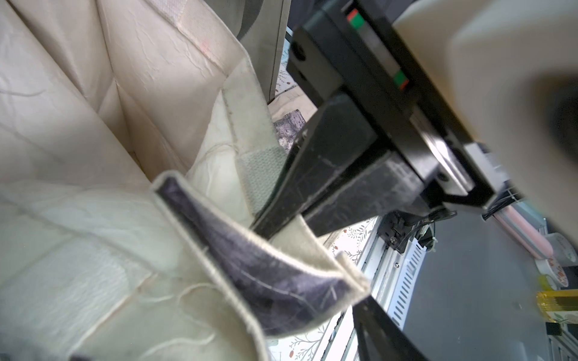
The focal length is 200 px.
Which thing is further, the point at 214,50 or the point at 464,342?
the point at 464,342

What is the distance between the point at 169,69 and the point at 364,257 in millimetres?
436

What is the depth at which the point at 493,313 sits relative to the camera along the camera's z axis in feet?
1.555

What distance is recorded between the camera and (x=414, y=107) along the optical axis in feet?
0.222

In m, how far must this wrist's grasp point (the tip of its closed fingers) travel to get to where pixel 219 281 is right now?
0.041

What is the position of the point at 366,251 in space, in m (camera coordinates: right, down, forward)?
(0.164, 0.142, 0.431)

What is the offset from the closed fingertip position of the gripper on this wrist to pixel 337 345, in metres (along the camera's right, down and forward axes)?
(0.079, 0.203, 0.236)

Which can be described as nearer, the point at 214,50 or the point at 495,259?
the point at 214,50

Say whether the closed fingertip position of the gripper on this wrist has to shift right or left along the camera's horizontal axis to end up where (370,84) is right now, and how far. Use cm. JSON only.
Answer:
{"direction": "right", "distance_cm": 2.5}

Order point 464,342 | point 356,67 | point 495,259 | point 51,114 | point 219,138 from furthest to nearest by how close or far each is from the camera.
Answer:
point 495,259, point 464,342, point 51,114, point 219,138, point 356,67

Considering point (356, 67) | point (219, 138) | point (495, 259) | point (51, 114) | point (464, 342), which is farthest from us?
point (495, 259)

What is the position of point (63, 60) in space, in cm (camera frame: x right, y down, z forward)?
(-19.8, -9.8, 17.7)

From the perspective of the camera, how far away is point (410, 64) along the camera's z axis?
69 mm

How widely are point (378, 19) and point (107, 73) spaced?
0.939ft

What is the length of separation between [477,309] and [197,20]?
0.712 metres

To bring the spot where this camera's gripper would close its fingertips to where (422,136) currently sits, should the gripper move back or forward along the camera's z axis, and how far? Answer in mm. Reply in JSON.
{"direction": "back", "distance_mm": 27}

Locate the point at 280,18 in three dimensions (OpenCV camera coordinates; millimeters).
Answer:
(-15, -263, 351)

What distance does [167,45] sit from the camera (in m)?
0.181

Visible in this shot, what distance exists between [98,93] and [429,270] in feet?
2.133

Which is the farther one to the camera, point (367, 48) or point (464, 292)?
point (464, 292)

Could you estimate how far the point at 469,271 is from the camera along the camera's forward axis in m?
0.508

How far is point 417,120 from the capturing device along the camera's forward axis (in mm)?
69

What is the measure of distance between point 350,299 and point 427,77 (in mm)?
74

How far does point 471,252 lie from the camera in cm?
54.3

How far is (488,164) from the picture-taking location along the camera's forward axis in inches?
2.90

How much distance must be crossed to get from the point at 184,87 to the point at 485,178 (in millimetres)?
234

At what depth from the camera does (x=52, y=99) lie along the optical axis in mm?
159
